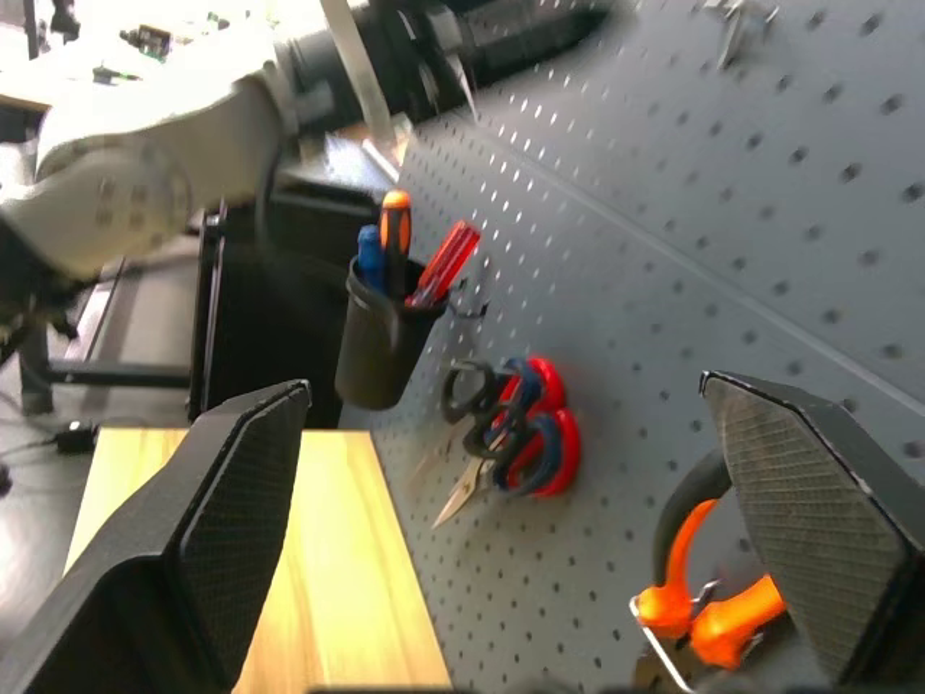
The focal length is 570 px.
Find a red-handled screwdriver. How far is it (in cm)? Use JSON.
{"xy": [445, 266], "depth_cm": 41.9}
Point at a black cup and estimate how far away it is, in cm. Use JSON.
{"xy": [380, 347], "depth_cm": 44.3}
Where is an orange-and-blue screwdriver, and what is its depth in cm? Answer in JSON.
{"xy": [393, 223], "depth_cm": 43.3}
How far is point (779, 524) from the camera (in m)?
0.082
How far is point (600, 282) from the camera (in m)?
0.326
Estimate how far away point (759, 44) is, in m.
0.243
